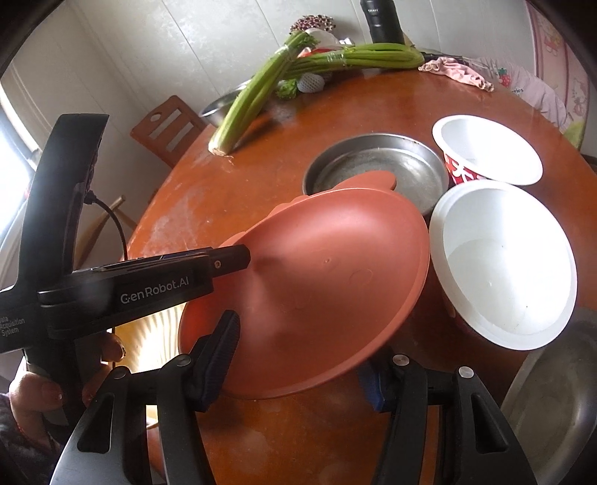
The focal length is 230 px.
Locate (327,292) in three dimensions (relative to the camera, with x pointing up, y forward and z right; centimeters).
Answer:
(-2.1, 12.6, 1.9)

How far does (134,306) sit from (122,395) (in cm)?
3.5

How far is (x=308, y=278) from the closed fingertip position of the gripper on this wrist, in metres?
0.025

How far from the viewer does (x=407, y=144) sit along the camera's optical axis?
0.663 ft

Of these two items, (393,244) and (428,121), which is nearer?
(393,244)

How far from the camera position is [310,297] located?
0.131m

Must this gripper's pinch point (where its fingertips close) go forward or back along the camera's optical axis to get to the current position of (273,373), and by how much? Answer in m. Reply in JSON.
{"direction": "back", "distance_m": 0.029}

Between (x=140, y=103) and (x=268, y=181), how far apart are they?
1.366 metres

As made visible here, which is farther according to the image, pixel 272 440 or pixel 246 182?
pixel 246 182

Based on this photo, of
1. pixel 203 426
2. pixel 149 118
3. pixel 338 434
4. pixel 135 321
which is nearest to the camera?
pixel 338 434

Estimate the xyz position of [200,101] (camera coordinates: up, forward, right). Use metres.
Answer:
(0.848, 0.983, -0.519)

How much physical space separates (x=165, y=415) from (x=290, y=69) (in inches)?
22.52

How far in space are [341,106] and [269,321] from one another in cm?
38.2

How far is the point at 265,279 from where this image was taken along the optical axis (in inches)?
6.07

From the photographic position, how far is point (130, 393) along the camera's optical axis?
0.180 feet

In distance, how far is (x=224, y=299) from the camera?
153 mm

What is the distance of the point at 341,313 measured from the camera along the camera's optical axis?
0.112 m

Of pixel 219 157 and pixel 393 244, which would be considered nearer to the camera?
pixel 393 244

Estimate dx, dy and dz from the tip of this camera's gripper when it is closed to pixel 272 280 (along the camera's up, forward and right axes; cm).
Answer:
(2.0, 2.3, -1.6)

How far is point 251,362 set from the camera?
0.111m

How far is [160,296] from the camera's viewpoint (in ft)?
0.271

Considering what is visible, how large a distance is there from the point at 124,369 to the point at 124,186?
1216mm

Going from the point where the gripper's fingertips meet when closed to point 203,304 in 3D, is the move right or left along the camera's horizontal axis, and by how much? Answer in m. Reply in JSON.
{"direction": "left", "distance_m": 0.063}

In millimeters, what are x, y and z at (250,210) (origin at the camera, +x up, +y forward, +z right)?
(50, 256, -50)

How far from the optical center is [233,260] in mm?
153

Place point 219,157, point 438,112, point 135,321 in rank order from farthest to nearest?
1. point 219,157
2. point 438,112
3. point 135,321

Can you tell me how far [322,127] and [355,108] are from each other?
0.079 m
